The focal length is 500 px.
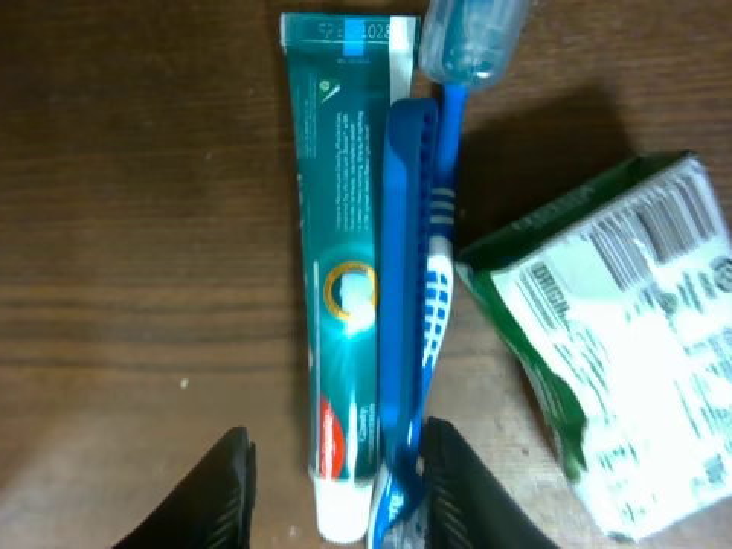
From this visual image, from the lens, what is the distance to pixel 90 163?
138 millimetres

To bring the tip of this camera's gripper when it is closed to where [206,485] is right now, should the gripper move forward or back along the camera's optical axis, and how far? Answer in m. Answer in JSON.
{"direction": "back", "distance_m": 0.026}

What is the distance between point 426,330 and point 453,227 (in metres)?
0.028

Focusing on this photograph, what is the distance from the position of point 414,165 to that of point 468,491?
0.073m

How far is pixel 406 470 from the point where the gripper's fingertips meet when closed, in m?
0.058

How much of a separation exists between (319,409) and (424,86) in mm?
91

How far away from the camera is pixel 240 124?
0.136 metres

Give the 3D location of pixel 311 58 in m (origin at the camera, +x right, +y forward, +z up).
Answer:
(-0.014, 0.123, 0.054)

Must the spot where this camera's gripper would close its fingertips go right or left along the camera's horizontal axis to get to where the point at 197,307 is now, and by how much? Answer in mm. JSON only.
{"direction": "left", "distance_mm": 43}

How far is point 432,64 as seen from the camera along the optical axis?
11.8cm

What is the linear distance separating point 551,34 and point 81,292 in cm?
15.4

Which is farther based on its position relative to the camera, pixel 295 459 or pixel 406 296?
pixel 295 459

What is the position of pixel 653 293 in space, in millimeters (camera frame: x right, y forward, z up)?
(64, 116, -4)

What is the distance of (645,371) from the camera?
12.0 centimetres

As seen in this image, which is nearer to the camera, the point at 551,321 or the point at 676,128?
the point at 551,321

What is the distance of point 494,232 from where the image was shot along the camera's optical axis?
13.4 cm

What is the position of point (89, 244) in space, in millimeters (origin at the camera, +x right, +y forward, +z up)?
(-85, 144, 9)

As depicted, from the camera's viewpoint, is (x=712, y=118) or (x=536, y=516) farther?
(x=536, y=516)

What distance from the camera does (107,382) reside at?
15.5 centimetres

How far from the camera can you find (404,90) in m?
0.126

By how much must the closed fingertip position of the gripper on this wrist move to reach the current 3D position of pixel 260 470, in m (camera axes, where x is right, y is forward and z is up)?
(-0.026, 0.068, -0.031)

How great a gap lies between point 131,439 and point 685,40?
0.199 m

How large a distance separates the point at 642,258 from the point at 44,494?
0.657 feet

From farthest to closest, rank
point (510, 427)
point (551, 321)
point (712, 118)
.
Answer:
point (510, 427) → point (712, 118) → point (551, 321)

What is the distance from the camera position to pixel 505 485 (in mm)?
165

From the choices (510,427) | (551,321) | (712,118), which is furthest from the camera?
(510,427)

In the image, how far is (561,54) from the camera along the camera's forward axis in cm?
13.3
